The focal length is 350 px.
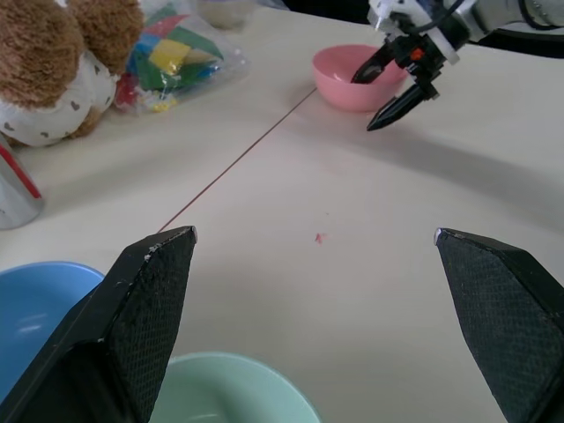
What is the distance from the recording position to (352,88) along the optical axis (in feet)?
1.27

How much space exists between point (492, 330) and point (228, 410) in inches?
6.01

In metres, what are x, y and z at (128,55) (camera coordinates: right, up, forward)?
(-0.174, 0.180, 0.391)

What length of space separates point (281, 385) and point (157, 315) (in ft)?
0.36

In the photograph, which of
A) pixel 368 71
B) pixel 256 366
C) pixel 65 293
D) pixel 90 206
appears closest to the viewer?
pixel 256 366

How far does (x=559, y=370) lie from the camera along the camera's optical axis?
0.187 ft

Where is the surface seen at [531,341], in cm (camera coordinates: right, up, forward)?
(4.6, -2.3, 6.3)

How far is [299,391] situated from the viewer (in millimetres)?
156

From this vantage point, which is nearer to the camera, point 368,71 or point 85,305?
point 85,305

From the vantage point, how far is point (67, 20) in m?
0.30

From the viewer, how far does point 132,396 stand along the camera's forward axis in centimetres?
6.3

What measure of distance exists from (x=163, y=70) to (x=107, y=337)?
44.7cm

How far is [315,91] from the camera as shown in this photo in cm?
47.5

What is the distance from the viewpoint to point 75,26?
305 mm

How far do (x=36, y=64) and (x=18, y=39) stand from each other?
2.1 centimetres

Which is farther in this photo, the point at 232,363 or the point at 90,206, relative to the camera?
the point at 90,206

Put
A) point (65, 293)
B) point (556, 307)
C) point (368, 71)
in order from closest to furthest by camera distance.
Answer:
point (556, 307), point (65, 293), point (368, 71)

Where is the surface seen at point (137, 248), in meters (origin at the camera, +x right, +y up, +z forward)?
(-0.032, -0.008, 0.077)

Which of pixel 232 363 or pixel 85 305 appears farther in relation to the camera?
pixel 232 363

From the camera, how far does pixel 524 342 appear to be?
2.54 inches

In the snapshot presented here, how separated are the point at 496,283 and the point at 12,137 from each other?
0.43 metres

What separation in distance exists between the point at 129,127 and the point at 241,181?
0.17 m

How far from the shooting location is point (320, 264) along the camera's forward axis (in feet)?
0.92
